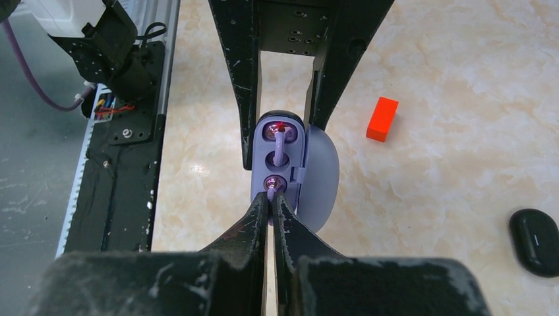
Tell me the depth offset from pixel (x=538, y=235) to pixel (x=173, y=204). Answer: 9.9 cm
Give me the depth of pixel (x=80, y=91). Answer: 48.6 cm
If you stretched a string from pixel (x=386, y=243) straight to pixel (x=248, y=85), how long would it be? Answer: 26.3 cm
Pixel (x=409, y=129) and pixel (x=200, y=108): which one is nearer to the camera? Answer: pixel (x=409, y=129)
Checking: how far is pixel (x=386, y=243) from my camera right now? Answer: 32.1 cm
What's the depth of pixel (x=248, y=85) in this frame? Answer: 13.8 cm
